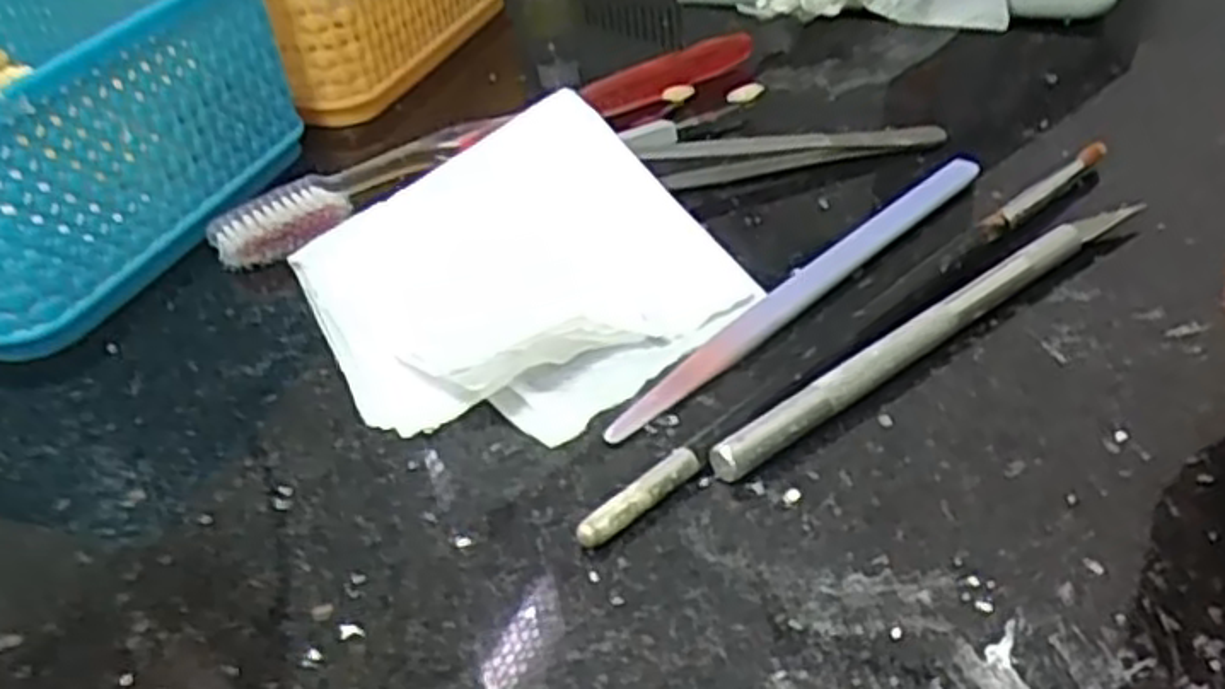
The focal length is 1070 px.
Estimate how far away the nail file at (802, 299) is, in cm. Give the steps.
Opposite edges: (605, 441), (970, 160)
Actual size across the line of sight ≈ 11.2 cm
Size in pixels = sqrt((970 - 605)^2 + (441 - 160)^2) = 461 px
Distance = focal length * actual size / size in pixels = 1070 * 11.2 / 461 = 26.0 cm
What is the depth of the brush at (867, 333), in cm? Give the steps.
Opposite edges: (577, 539), (1107, 149)
Actual size across the line of sight ≈ 15.2 cm
Size in pixels = sqrt((1107 - 577)^2 + (539 - 149)^2) = 658 px
Distance = focal length * actual size / size in pixels = 1070 * 15.2 / 658 = 24.7 cm
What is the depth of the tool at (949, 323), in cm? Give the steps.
Opposite edges: (715, 478), (1123, 206)
Actual size across the line of sight ≈ 11.0 cm
Size in pixels = sqrt((1123 - 715)^2 + (478 - 206)^2) = 490 px
Distance = focal length * actual size / size in pixels = 1070 * 11.0 / 490 = 24.0 cm
